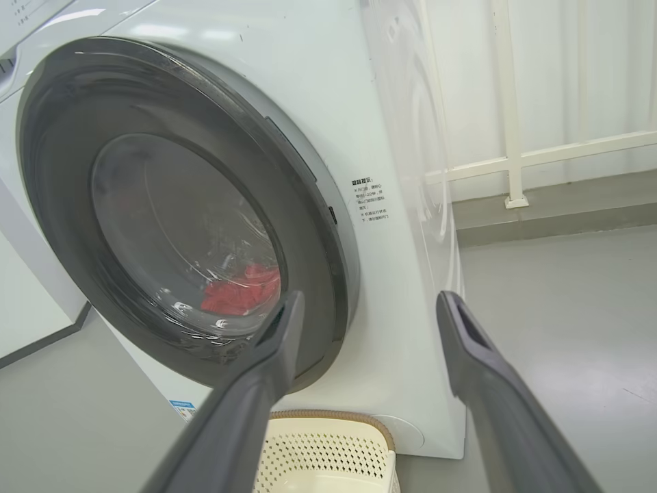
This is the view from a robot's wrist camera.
Q: Measure the point at 545,269 to the white railing at 606,144, straight line.
A: Best guess: 44.2 centimeters.
Q: depth of the white railing at 606,144
A: Around 91.8 centimeters.
Q: How far is the point at 553,195 from the point at 249,291?
A: 104.0 centimeters
Q: How much distance separates the camera from the point at 79,137?
A: The point at 79,137 sits about 41.1 centimeters away.
Q: What distance separates the point at 217,239 from the camera?
A: It's roughly 54.3 centimeters from the lens.
Q: i need the depth for the point at 528,55
A: Depth: 91.5 centimeters.
